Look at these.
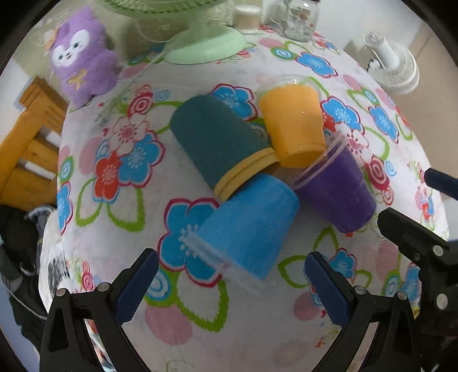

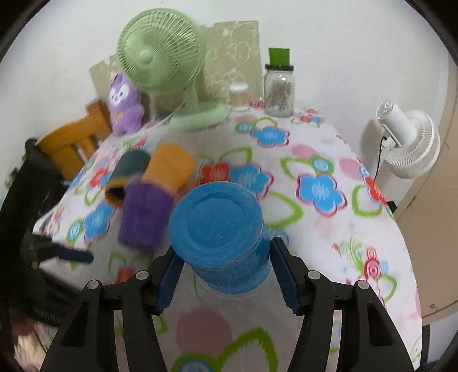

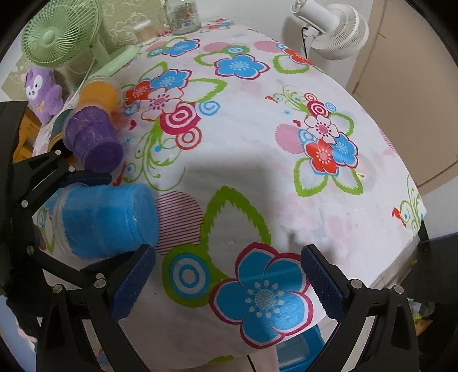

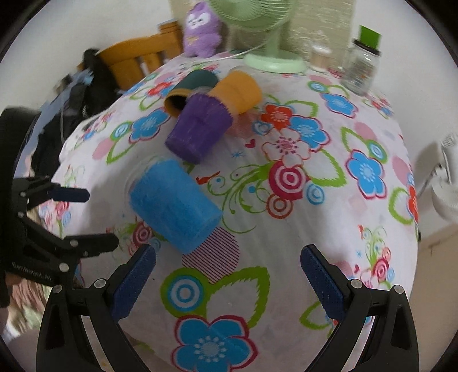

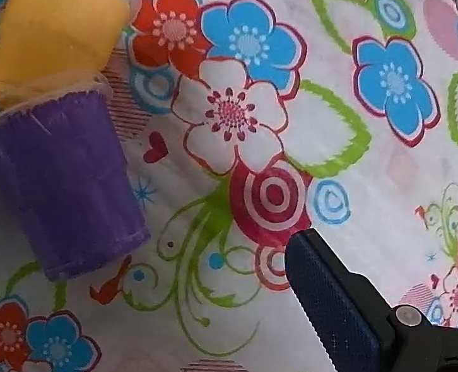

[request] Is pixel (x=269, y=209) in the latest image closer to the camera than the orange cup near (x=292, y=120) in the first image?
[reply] no
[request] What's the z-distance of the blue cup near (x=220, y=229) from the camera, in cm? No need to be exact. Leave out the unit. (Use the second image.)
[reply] 9
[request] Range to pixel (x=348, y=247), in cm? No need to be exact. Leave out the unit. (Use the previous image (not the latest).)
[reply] 16
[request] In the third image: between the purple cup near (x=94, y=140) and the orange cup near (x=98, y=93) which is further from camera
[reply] orange cup
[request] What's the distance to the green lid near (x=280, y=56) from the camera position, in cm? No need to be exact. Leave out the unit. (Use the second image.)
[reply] 30
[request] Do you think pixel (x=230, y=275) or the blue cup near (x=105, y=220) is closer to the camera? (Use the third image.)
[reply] blue cup near (x=105, y=220)
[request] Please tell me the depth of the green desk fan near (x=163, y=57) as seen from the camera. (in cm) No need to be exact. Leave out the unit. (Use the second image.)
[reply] 24
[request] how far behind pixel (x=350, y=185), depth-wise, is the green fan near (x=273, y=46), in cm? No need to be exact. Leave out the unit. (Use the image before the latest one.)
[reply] 14
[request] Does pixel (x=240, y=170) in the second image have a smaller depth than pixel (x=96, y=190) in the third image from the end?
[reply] no
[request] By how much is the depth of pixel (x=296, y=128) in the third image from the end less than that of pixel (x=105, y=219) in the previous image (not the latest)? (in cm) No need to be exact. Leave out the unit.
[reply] 4
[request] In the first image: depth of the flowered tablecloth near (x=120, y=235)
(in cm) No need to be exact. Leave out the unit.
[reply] 18
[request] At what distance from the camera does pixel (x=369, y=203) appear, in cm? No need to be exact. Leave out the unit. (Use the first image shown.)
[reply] 13
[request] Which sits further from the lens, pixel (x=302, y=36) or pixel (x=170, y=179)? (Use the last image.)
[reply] pixel (x=302, y=36)
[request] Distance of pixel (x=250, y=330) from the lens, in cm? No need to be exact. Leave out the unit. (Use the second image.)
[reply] 13
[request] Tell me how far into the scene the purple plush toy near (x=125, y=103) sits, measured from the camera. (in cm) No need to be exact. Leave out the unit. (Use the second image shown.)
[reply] 42
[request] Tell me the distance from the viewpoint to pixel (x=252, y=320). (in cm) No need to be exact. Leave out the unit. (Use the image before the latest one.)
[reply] 14
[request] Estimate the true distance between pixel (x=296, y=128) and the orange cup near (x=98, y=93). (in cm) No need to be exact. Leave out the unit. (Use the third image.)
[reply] 27
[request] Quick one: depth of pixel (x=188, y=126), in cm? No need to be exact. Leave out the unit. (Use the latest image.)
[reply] 22
